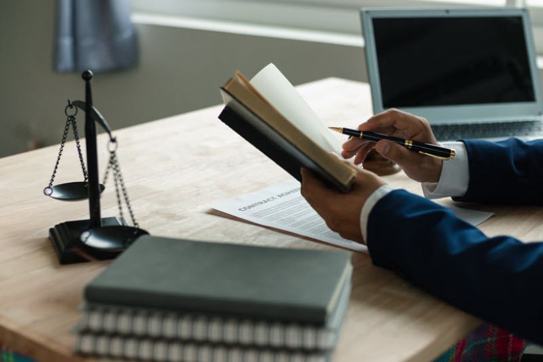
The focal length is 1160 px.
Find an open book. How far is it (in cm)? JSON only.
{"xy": [283, 126], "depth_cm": 110.0}
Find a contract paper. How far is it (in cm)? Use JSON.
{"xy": [303, 215], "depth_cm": 127.0}
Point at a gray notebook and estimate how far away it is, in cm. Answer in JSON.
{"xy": [224, 279], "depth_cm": 98.1}
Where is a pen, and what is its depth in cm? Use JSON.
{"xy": [400, 141], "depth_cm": 130.6}
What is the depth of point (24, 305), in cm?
105.3
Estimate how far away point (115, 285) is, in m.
0.964
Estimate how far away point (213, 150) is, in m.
1.531
